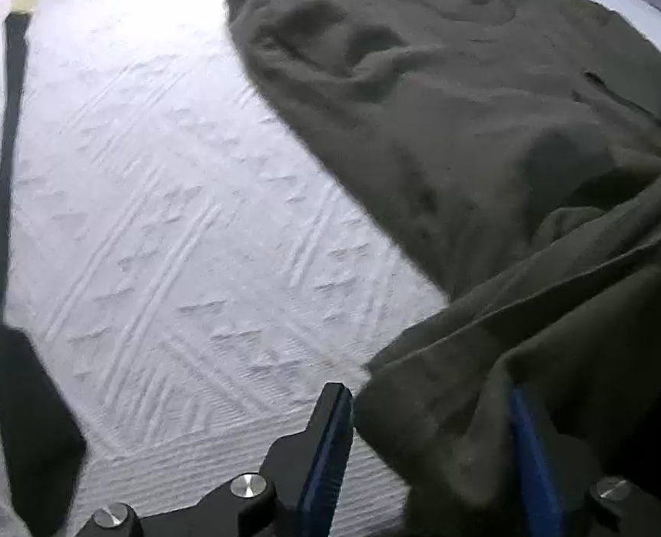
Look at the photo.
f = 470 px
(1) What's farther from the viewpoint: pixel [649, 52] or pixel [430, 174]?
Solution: Of pixel [649, 52] and pixel [430, 174], the more distant from the viewpoint is pixel [649, 52].
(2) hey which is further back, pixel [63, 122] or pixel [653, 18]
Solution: Of pixel [63, 122] and pixel [653, 18], the more distant from the viewpoint is pixel [653, 18].
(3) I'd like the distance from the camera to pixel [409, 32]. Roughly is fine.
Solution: The picture puts pixel [409, 32] at a depth of 29 cm.
